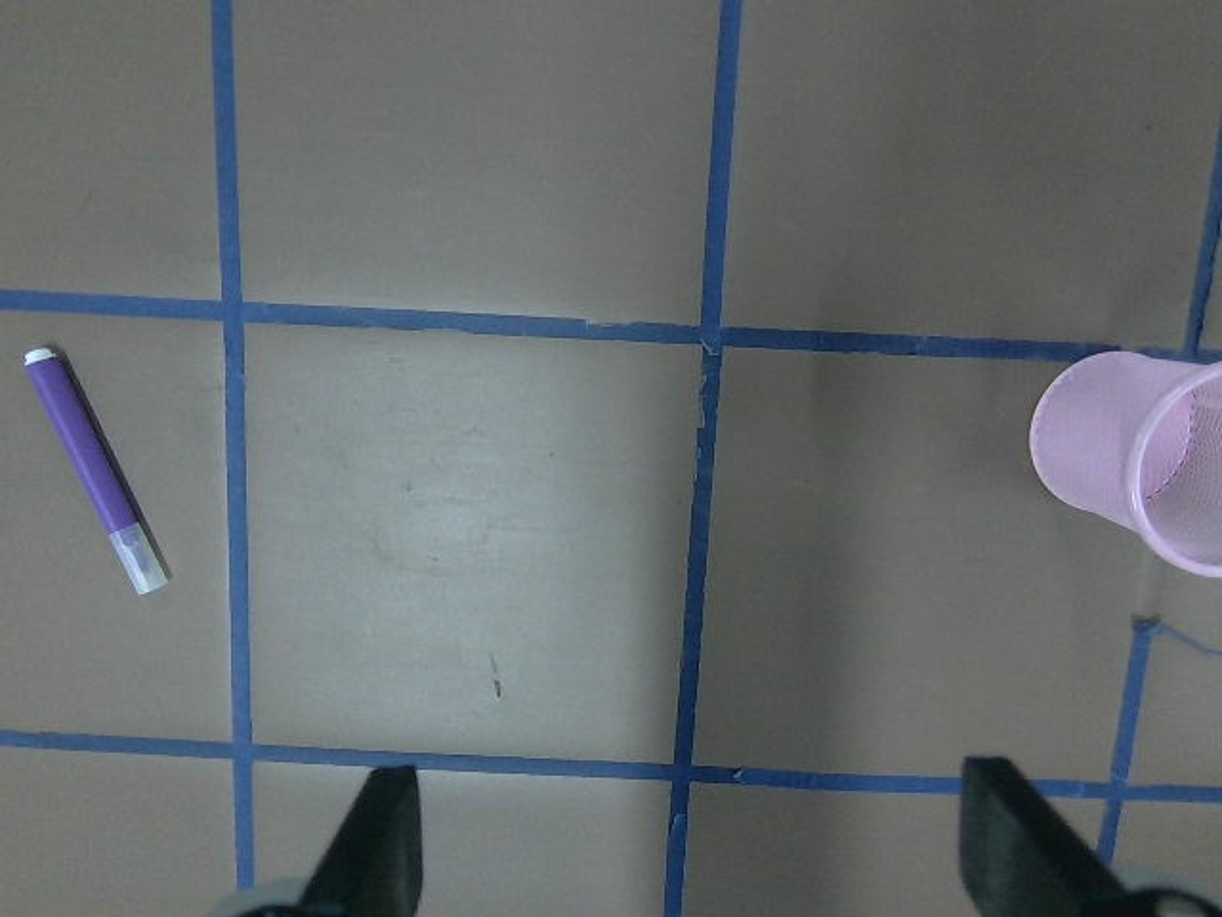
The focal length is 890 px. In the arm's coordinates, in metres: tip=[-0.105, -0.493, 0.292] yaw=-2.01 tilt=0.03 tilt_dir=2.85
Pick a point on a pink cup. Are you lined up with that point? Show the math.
Pink cup: at (1127, 428)
Going straight down, the gripper lands at: (641, 487)
Offset right in the picture ~ 0.198 m
Offset up in the picture ~ 0.038 m
Picture right, in the arm's axes = (cos(yaw), sin(yaw)) = (cos(-2.01), sin(-2.01)) = (-0.425, -0.905)
Picture up, in the arm's axes = (-sin(yaw), cos(yaw)) = (0.905, -0.425)
Move = offset right * picture right + offset up * picture up = 0.198 * (-0.425, -0.905) + 0.038 * (0.905, -0.425) = (-0.050, -0.195) m
Goal = tip + move = (-0.105, -0.493) + (-0.050, -0.195) = (-0.155, -0.688) m
Distance to move = sqrt((-0.050)**2 + (-0.195)**2) = 0.201 m
Lined up (within 0.02 m)? 0.201 >= 0.02, so no
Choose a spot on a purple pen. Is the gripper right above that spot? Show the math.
Purple pen: at (44, 367)
Going straight down, the gripper lands at: (641, 487)
Offset right in the picture ~ -0.295 m
Offset up in the picture ~ 0.068 m
Picture right, in the arm's axes = (cos(yaw), sin(yaw)) = (cos(-2.01), sin(-2.01)) = (-0.425, -0.905)
Picture up, in the arm's axes = (-sin(yaw), cos(yaw)) = (0.905, -0.425)
Move = offset right * picture right + offset up * picture up = -0.295 * (-0.425, -0.905) + 0.068 * (0.905, -0.425) = (0.187, 0.238) m
Goal = tip + move = (-0.105, -0.493) + (0.187, 0.238) = (0.082, -0.255) m
Distance to move = sqrt(0.187**2 + 0.238**2) = 0.303 m
Lined up (within 0.02 m)? 0.303 >= 0.02, so no
